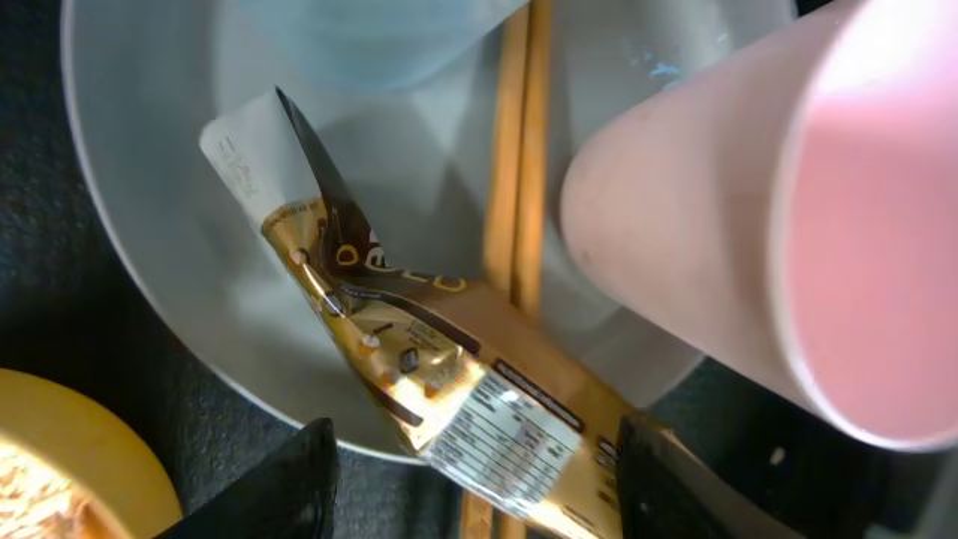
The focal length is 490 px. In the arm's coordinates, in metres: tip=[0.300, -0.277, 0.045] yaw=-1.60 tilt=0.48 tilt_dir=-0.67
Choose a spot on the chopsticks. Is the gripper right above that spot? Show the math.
Chopsticks: pixel (517, 181)
Where the gripper would land: (463, 425)
Gap right in the picture: about 0.023 m
Gap up in the picture: about 0.056 m
Picture right, in the arm's axes = (cos(yaw), sin(yaw)) = (cos(-1.60), sin(-1.60)) = (-0.029, -1.000)
Picture up, in the arm's axes = (-sin(yaw), cos(yaw)) = (1.000, -0.029)
Move = gap right * picture right + gap up * picture up = 0.023 * (-0.029, -1.000) + 0.056 * (1.000, -0.029) = (0.055, -0.025) m
Goal = tip + move = (0.300, -0.277) + (0.055, -0.025) = (0.355, -0.302) m
Length of the move = sqrt(0.055^2 + (-0.025)^2) = 0.060 m
Lined up (within 0.02 m)? 0.060 >= 0.02, so no
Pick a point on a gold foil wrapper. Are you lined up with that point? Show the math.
Gold foil wrapper: pixel (451, 367)
Where the gripper would land: (463, 425)
Gap right in the picture: about -0.002 m
Gap up in the picture: about 0.013 m
Picture right, in the arm's axes = (cos(yaw), sin(yaw)) = (cos(-1.60), sin(-1.60)) = (-0.029, -1.000)
Picture up, in the arm's axes = (-sin(yaw), cos(yaw)) = (1.000, -0.029)
Move = gap right * picture right + gap up * picture up = -0.002 * (-0.029, -1.000) + 0.013 * (1.000, -0.029) = (0.013, 0.002) m
Goal = tip + move = (0.300, -0.277) + (0.013, 0.002) = (0.313, -0.275) m
Length of the move = sqrt(0.013^2 + 0.002^2) = 0.013 m
Lined up (within 0.02 m)? 0.013 < 0.02, so yes
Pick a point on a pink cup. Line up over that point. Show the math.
Pink cup: pixel (720, 225)
Where the gripper would land: (463, 425)
Gap right in the picture: about 0.031 m
Gap up in the picture: about 0.043 m
Picture right, in the arm's axes = (cos(yaw), sin(yaw)) = (cos(-1.60), sin(-1.60)) = (-0.029, -1.000)
Picture up, in the arm's axes = (-sin(yaw), cos(yaw)) = (1.000, -0.029)
Move = gap right * picture right + gap up * picture up = 0.031 * (-0.029, -1.000) + 0.043 * (1.000, -0.029) = (0.042, -0.032) m
Goal = tip + move = (0.300, -0.277) + (0.042, -0.032) = (0.342, -0.309) m
Length of the move = sqrt(0.042^2 + (-0.032)^2) = 0.053 m
Lined up before the move (within 0.02 m)? 0.053 >= 0.02, so no
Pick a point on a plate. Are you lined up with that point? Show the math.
Plate: pixel (165, 253)
Where the gripper would land: (463, 425)
Gap right in the picture: about -0.064 m
Gap up in the picture: about 0.036 m
Picture right, in the arm's axes = (cos(yaw), sin(yaw)) = (cos(-1.60), sin(-1.60)) = (-0.029, -1.000)
Picture up, in the arm's axes = (-sin(yaw), cos(yaw)) = (1.000, -0.029)
Move = gap right * picture right + gap up * picture up = -0.064 * (-0.029, -1.000) + 0.036 * (1.000, -0.029) = (0.038, 0.063) m
Goal = tip + move = (0.300, -0.277) + (0.038, 0.063) = (0.338, -0.214) m
Length of the move = sqrt(0.038^2 + 0.063^2) = 0.074 m
Lined up (within 0.02 m)? 0.074 >= 0.02, so no
